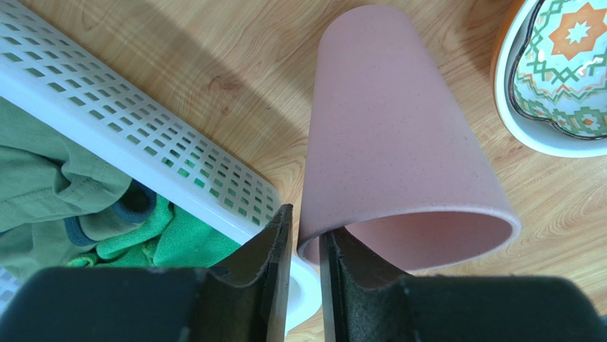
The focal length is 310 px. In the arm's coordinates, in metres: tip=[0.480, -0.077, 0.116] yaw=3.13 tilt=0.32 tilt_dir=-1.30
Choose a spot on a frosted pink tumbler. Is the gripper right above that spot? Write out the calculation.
Frosted pink tumbler: at (401, 184)
Where the gripper would land: (320, 124)
Offset right in the picture ≈ 0.033 m
Offset up in the picture ≈ 0.042 m, ignoring height (the point only appears below the landing spot because of the viewpoint)
Picture right, in the arm's axes = (cos(yaw), sin(yaw)) = (cos(3.13), sin(3.13)) = (-1.000, 0.012)
Picture up, in the arm's axes = (-sin(yaw), cos(yaw)) = (-0.012, -1.000)
Move = offset right × picture right + offset up × picture up = 0.033 × (-1.000, 0.012) + 0.042 × (-0.012, -1.000) = (-0.034, -0.042) m
New position = tip + move = (0.480, -0.077) + (-0.034, -0.042) = (0.446, -0.119) m
Length of the move = √((-0.034)² + (-0.042)²) = 0.054 m
Lined up (within 0.02 m)? 0.054 ≥ 0.02, so no
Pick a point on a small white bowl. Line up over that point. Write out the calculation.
Small white bowl: at (533, 133)
Where the gripper would land: (320, 124)
Offset right in the picture ≈ 0.122 m
Offset up in the picture ≈ 0.024 m, ignoring height (the point only appears below the landing spot because of the viewpoint)
Picture right, in the arm's axes = (cos(yaw), sin(yaw)) = (cos(3.13), sin(3.13)) = (-1.000, 0.012)
Picture up, in the arm's axes = (-sin(yaw), cos(yaw)) = (-0.012, -1.000)
Move = offset right × picture right + offset up × picture up = 0.122 × (-1.000, 0.012) + 0.024 × (-0.012, -1.000) = (-0.122, -0.023) m
New position = tip + move = (0.480, -0.077) + (-0.122, -0.023) = (0.358, -0.100) m
Length of the move = √((-0.122)² + (-0.023)²) = 0.124 m
Already lined up (within 0.02 m)? 0.124 ≥ 0.02, so no
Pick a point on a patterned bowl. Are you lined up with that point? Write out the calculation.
Patterned bowl: at (557, 89)
Where the gripper would land: (320, 124)
Offset right in the picture ≈ 0.147 m
Offset up in the picture ≈ 0.040 m
Picture right, in the arm's axes = (cos(yaw), sin(yaw)) = (cos(3.13), sin(3.13)) = (-1.000, 0.012)
Picture up, in the arm's axes = (-sin(yaw), cos(yaw)) = (-0.012, -1.000)
Move = offset right × picture right + offset up × picture up = 0.147 × (-1.000, 0.012) + 0.040 × (-0.012, -1.000) = (-0.147, -0.038) m
New position = tip + move = (0.480, -0.077) + (-0.147, -0.038) = (0.333, -0.115) m
Length of the move = √((-0.147)² + (-0.038)²) = 0.152 m
Lined up (within 0.02 m)? 0.152 ≥ 0.02, so no
